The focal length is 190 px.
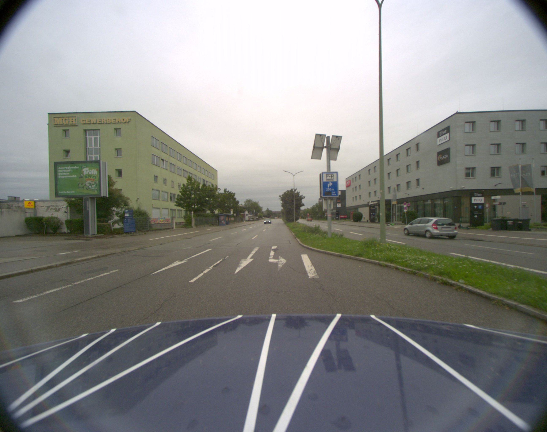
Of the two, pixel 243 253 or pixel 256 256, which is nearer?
pixel 256 256

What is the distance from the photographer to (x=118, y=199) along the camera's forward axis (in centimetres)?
1837

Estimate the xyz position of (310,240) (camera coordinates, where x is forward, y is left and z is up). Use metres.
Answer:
(11.30, -2.11, -1.30)

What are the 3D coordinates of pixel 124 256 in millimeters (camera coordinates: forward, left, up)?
(9777, 7626, -1963)

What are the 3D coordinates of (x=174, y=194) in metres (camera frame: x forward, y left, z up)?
(42.71, 22.19, 5.21)

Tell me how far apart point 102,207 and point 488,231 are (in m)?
33.2

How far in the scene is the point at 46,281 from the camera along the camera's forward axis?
5919 millimetres

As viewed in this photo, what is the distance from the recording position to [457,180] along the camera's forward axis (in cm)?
2617

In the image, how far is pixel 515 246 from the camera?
33.4 ft

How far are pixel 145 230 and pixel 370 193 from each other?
51984 mm

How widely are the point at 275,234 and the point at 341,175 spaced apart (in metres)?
9.51

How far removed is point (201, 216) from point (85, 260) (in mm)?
25971

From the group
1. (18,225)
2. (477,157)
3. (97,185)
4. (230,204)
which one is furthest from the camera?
(230,204)

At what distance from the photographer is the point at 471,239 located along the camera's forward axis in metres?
13.7

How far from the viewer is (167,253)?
10151mm

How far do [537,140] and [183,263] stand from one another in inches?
1750

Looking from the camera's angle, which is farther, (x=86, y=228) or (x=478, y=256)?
(x=86, y=228)

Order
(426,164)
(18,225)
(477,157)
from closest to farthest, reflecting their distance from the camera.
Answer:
(18,225)
(477,157)
(426,164)

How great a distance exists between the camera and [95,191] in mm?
14809

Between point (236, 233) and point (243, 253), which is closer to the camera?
point (243, 253)

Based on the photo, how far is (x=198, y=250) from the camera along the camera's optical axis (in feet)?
35.1

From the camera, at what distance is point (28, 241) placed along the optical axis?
45.5ft

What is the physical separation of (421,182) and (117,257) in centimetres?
4127
